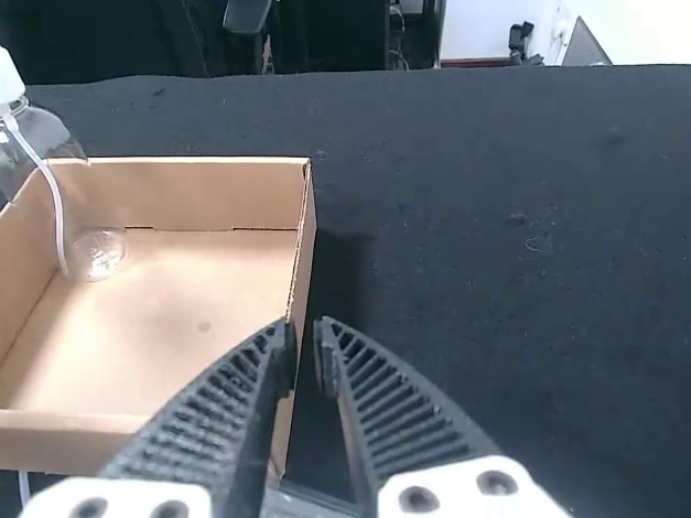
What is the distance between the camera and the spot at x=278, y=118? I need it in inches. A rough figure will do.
14 in.
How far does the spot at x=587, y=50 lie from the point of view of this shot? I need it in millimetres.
1048 mm.
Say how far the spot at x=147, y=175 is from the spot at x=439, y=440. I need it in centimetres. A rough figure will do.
22 cm.
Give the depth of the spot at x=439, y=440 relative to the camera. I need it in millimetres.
90 mm.
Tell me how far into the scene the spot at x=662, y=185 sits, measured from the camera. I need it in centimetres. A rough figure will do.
29 cm.
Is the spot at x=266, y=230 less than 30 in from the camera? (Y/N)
Y.
